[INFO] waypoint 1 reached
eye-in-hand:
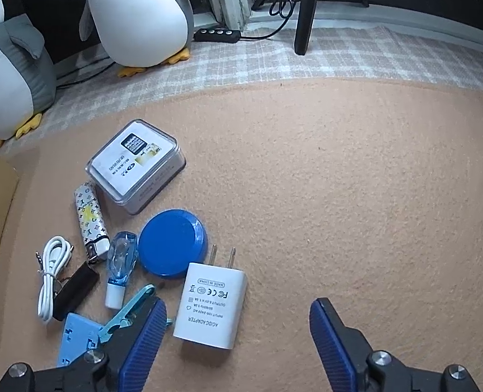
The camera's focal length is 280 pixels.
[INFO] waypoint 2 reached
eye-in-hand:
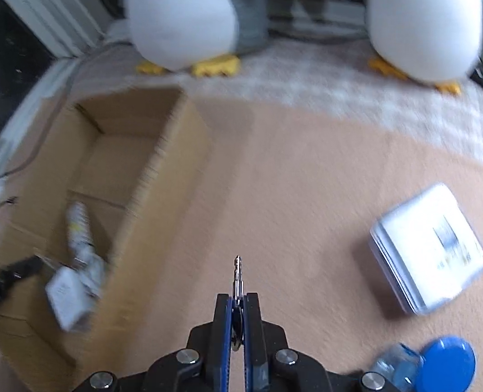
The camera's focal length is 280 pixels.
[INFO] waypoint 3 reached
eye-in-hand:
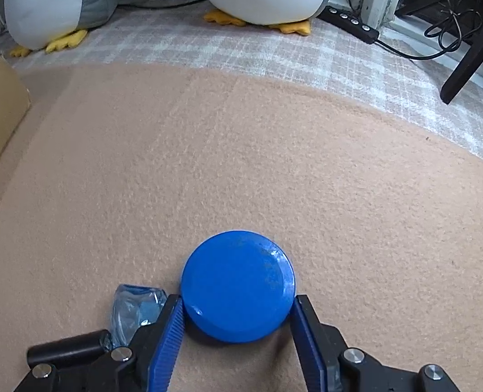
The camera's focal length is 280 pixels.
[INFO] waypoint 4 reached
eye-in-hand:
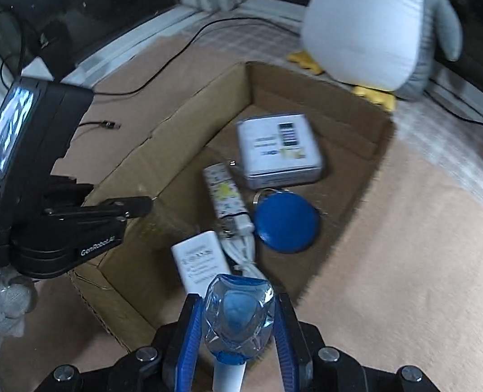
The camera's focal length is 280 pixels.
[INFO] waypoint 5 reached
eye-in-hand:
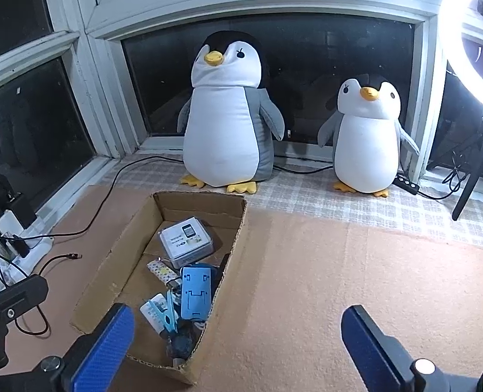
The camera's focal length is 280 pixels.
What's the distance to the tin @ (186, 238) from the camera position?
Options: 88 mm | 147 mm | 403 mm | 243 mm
403 mm
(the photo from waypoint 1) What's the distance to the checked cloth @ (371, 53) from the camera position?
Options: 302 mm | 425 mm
302 mm
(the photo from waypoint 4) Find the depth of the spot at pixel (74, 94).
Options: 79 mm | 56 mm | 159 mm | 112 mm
112 mm
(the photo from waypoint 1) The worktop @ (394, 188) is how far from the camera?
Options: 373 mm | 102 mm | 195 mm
195 mm
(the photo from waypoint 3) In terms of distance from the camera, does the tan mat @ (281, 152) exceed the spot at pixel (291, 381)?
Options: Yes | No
Yes
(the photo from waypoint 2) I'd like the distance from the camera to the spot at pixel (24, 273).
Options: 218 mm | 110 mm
218 mm
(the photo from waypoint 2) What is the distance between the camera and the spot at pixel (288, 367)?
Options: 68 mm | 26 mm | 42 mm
68 mm
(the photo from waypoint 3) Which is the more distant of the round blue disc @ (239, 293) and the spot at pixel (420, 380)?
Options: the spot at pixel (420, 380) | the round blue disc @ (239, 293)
the round blue disc @ (239, 293)
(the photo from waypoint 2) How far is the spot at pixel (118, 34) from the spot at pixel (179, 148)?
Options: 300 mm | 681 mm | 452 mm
452 mm
